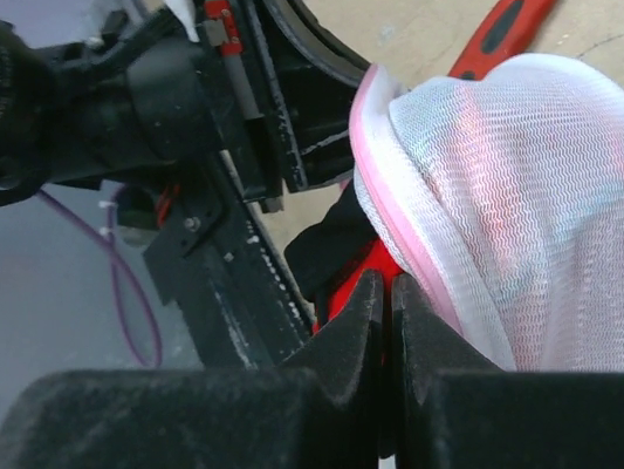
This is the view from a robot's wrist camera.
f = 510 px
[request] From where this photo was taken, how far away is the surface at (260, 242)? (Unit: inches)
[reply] About 17.2 inches
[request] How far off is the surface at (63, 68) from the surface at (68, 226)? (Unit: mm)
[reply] About 471 millimeters
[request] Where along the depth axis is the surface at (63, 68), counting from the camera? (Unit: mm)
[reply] About 209 millimeters
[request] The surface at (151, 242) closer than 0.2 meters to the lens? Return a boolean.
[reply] False
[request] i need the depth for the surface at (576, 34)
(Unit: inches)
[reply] About 11.3 inches
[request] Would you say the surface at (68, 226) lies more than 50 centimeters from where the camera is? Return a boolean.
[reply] True
